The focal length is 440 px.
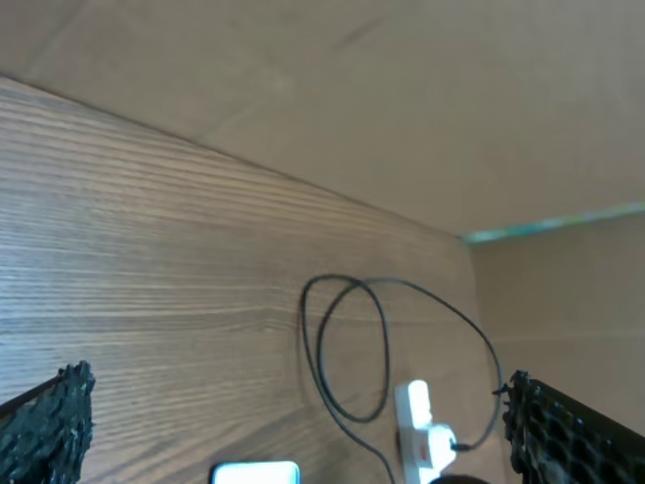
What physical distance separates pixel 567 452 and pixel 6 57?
1.122 ft

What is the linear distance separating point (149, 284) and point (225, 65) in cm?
17.6

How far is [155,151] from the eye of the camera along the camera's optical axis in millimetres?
370

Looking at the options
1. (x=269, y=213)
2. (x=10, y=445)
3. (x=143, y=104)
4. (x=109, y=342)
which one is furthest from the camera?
(x=269, y=213)

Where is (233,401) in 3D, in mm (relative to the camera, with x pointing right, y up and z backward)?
(-79, -141, -382)

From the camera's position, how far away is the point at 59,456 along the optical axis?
0.083 meters

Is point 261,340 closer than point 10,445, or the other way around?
point 10,445

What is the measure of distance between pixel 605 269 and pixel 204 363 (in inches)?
30.17

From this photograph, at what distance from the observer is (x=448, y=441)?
0.569 metres

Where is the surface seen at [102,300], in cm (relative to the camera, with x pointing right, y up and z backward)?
(-15.9, -4.2, -30.8)

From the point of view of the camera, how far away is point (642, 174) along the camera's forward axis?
0.628 meters

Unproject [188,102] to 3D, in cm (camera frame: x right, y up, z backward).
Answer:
(-10.5, 10.9, -33.7)

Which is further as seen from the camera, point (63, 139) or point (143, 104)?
point (143, 104)

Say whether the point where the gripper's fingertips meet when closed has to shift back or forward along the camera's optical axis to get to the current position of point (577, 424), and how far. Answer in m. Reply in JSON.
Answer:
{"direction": "back", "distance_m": 0.019}

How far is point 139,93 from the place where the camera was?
317mm

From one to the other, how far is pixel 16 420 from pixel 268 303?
14.68 inches

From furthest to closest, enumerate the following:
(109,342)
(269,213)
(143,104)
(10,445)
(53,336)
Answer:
(269,213), (143,104), (109,342), (53,336), (10,445)

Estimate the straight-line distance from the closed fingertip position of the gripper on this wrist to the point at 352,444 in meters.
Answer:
0.457

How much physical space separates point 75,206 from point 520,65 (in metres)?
0.347

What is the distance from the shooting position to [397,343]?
0.634 meters

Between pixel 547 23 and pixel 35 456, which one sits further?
pixel 547 23

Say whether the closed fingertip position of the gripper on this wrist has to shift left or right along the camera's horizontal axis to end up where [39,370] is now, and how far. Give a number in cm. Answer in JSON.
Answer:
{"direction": "left", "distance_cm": 17.5}

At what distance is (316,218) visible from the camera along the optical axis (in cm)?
53.8

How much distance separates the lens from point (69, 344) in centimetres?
28.4

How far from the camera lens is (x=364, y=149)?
0.458 metres

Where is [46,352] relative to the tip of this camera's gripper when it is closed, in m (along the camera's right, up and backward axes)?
(-0.173, -0.038, -0.177)

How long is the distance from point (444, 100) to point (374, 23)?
4.99 inches
